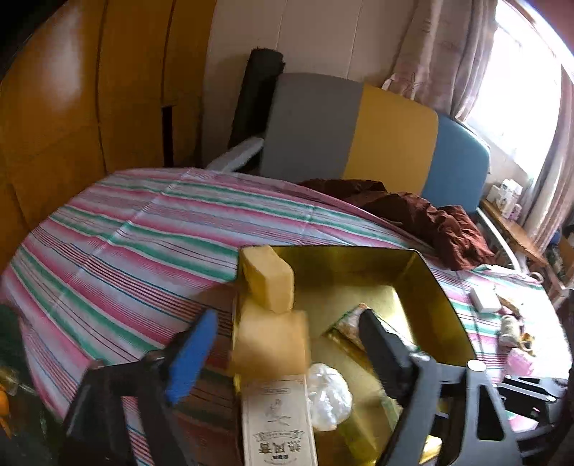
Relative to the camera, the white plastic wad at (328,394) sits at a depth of 15.4cm.
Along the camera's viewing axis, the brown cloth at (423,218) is 39.7cm out.
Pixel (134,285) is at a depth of 25.0cm.
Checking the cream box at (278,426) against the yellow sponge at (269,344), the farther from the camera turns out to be the yellow sponge.
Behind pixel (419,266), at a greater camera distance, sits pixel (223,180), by 20.5cm.
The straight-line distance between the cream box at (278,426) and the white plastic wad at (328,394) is 5.3cm.
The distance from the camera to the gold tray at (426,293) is 27.7cm.
